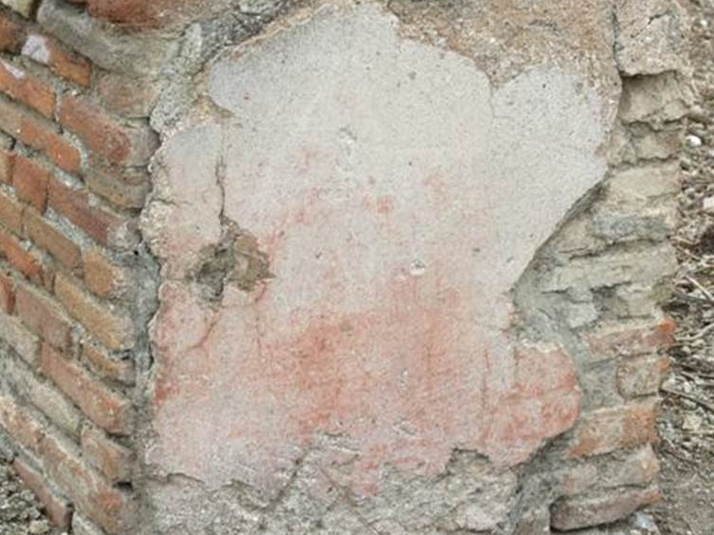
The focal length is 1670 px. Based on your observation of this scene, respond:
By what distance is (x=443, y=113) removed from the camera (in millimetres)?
3234

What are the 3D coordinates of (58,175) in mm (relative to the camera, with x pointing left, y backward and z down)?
(599, -3352, -185)

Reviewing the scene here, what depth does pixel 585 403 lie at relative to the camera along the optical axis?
142 inches

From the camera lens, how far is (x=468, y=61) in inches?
127

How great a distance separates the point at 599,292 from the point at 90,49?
1196 mm

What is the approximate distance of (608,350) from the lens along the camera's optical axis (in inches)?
141

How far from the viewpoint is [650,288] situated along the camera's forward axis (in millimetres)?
3599

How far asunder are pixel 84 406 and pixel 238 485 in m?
0.35

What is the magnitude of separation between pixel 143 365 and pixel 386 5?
831 millimetres

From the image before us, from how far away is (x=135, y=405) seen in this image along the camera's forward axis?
3240mm

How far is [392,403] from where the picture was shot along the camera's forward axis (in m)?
3.39

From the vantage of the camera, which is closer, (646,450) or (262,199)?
(262,199)

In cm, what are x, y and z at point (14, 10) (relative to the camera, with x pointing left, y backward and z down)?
(70, -344, -53)

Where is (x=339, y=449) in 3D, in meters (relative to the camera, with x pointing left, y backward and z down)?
(0.04, -3.39, 0.37)

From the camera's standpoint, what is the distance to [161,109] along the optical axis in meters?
3.07

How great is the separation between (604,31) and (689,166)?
8.05ft

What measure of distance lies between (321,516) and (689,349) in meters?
1.59

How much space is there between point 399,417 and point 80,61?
37.6 inches

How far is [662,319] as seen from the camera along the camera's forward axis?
12.0 feet
